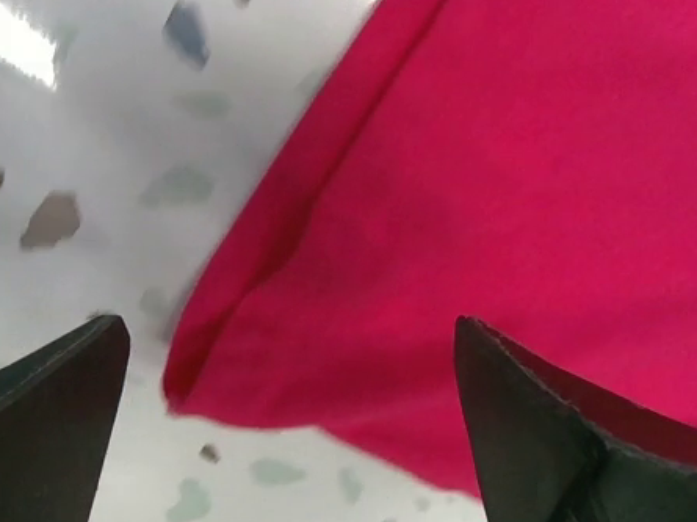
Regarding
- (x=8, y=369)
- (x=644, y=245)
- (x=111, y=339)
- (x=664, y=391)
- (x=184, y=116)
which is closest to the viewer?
(x=8, y=369)

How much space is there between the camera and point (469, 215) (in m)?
0.188

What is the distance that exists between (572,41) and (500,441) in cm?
11.5

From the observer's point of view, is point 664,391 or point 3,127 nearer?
point 3,127

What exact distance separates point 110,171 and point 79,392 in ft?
0.218

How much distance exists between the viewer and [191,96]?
15.5cm

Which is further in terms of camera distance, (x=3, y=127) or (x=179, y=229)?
(x=179, y=229)

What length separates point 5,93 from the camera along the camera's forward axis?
145 millimetres

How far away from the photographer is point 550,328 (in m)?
0.215

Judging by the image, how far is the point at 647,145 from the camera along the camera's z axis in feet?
0.624

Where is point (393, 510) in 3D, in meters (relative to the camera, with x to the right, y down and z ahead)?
(0.017, 0.095, 0.239)

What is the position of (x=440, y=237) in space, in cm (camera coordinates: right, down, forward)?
(2.8, -0.7, 19.0)

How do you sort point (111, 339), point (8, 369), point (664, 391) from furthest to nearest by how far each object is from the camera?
point (664, 391) → point (111, 339) → point (8, 369)

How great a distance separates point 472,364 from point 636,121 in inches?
4.02

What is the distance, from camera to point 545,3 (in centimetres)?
16.4

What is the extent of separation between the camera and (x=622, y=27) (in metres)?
0.172

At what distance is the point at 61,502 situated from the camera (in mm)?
110

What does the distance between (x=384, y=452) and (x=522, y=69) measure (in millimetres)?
138

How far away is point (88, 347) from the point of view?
0.122m

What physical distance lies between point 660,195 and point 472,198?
65 millimetres

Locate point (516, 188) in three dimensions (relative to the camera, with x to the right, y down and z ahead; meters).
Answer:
(0.051, -0.022, 0.187)

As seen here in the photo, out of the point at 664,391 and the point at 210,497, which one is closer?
the point at 210,497

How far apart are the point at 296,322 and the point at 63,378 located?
89mm
